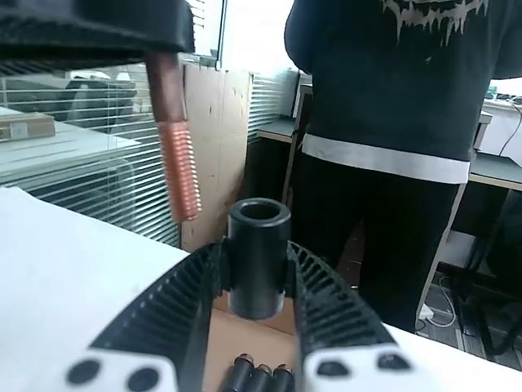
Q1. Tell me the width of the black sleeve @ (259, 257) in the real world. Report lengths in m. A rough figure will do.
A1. 0.02m

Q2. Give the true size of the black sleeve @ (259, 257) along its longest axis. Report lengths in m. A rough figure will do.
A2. 0.05m

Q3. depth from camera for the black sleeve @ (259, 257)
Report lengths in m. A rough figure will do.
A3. 0.13m

